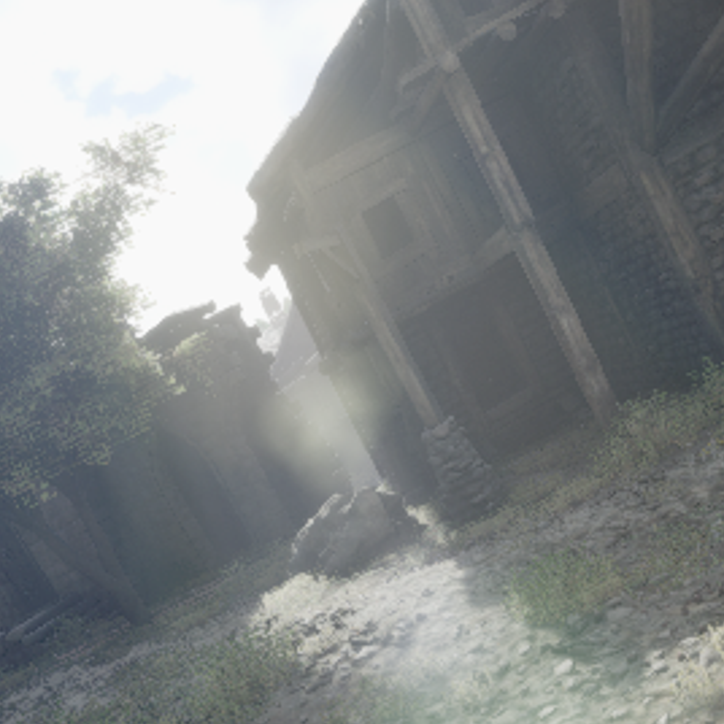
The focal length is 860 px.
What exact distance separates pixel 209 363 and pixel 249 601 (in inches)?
355

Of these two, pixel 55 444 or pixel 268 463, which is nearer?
pixel 55 444

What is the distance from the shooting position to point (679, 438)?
11678mm

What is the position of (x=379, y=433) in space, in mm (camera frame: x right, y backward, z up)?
(378, -18567, -1632)

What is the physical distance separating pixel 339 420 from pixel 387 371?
67.1 ft

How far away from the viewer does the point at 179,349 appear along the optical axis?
21.8 m

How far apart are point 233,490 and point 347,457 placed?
43.0 ft

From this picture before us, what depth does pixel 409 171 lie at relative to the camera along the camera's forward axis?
1700 cm

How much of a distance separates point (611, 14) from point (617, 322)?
5519 millimetres

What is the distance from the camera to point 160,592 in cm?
2506

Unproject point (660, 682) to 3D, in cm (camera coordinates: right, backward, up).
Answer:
(217, -593, -232)

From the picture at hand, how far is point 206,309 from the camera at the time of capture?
22932 millimetres

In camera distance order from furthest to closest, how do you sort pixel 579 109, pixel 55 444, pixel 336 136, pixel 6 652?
pixel 6 652, pixel 55 444, pixel 336 136, pixel 579 109

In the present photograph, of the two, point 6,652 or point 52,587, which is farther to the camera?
point 52,587

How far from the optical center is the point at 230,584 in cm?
1849

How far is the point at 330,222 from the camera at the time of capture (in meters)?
16.7

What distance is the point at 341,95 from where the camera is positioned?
56.1 feet

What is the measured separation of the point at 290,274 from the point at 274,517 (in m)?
6.65

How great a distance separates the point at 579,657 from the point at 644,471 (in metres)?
4.94

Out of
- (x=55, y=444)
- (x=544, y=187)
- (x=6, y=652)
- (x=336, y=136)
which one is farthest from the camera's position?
(x=6, y=652)

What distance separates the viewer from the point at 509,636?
8112 mm

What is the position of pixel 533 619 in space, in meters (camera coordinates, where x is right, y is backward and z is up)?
(1.70, -8.23, -2.57)
